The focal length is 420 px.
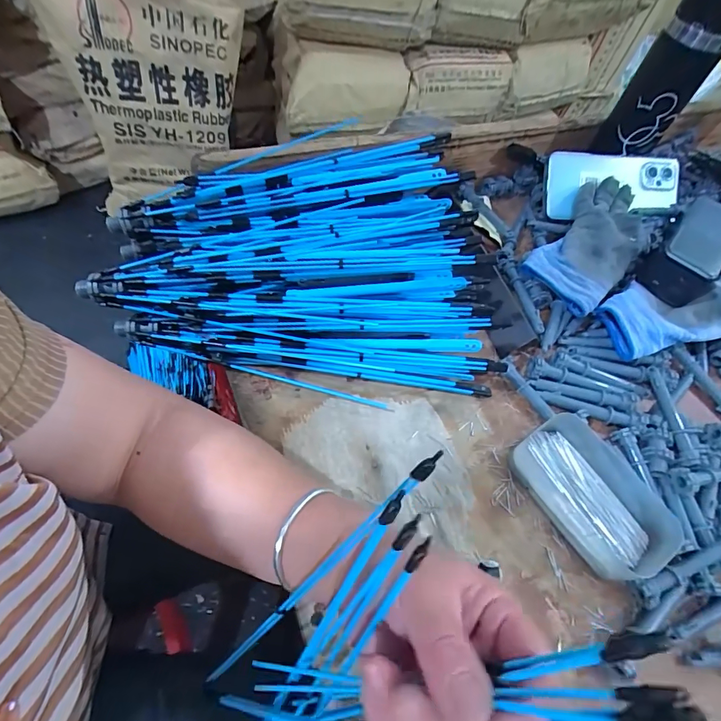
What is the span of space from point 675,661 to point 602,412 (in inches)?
7.20

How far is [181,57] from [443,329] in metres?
1.324

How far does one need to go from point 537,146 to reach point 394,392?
378mm

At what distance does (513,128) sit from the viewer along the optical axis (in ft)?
1.594

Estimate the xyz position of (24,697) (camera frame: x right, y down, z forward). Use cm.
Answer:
(-14.8, 14.9, 18.7)

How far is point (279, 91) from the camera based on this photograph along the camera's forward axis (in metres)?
1.751

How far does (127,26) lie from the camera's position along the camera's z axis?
112.6cm

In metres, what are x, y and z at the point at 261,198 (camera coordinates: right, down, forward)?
(-0.086, -0.140, 0.366)

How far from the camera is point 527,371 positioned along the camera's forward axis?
0.391 m

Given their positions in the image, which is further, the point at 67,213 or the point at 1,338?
the point at 67,213

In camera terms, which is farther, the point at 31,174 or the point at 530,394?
the point at 31,174

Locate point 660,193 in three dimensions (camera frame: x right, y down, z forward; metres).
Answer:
(0.354, -0.197, 0.499)

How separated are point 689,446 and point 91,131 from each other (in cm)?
204.3

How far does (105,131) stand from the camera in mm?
1265

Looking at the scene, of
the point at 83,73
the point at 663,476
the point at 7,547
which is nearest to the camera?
the point at 7,547

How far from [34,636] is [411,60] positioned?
1796 millimetres

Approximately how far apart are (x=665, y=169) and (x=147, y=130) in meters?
1.364

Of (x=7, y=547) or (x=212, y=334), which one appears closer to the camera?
(x=7, y=547)

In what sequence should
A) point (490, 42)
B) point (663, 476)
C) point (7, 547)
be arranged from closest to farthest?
point (7, 547), point (663, 476), point (490, 42)

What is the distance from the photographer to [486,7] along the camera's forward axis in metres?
1.445

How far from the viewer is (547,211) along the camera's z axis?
490 millimetres

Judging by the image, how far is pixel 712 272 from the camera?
0.417 m

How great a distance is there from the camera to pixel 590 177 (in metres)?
0.486
